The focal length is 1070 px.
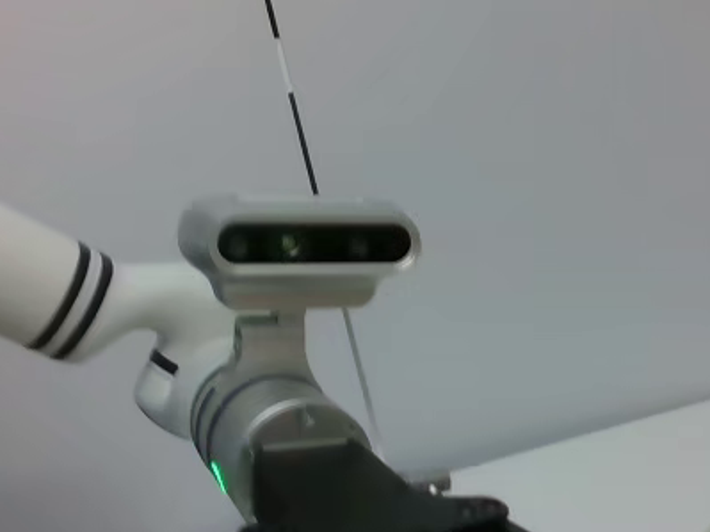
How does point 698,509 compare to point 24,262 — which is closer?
point 24,262

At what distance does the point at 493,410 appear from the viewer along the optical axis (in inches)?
34.96

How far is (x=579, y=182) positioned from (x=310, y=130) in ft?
0.716

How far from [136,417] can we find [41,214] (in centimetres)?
16.9

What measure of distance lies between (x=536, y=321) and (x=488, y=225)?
0.295 feet

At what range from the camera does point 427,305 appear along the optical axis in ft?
2.863

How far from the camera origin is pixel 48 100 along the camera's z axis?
0.828 meters

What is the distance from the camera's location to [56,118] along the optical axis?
83.0cm

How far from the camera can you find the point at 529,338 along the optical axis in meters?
0.880

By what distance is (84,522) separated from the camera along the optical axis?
84.7cm

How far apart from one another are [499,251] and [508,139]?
9.0cm

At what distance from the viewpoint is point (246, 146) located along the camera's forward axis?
2.764 feet

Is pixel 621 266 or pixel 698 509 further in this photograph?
pixel 621 266

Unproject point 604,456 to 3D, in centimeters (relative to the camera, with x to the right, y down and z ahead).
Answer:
(19.2, 14.7, 81.5)

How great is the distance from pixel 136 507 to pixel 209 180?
0.262 m

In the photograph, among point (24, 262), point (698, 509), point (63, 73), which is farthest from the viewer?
point (63, 73)

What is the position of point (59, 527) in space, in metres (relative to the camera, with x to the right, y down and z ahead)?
(-0.227, 0.203, 0.845)

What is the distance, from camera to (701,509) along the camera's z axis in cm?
67.3

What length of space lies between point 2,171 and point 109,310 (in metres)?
0.316

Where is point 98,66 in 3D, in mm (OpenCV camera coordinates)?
(-188, -146, 827)

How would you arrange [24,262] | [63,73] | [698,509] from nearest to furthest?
1. [24,262]
2. [698,509]
3. [63,73]

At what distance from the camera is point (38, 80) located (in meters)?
0.825

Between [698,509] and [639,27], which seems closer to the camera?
[698,509]
